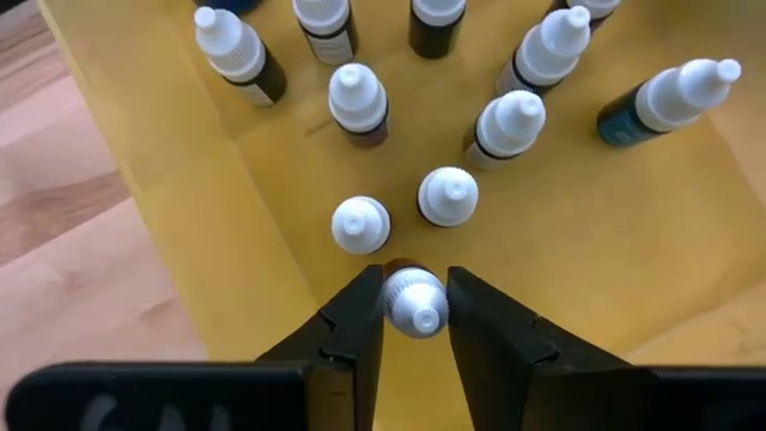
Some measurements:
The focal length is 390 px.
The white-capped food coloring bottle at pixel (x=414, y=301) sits 13 millimetres from the gripper's fingertips.
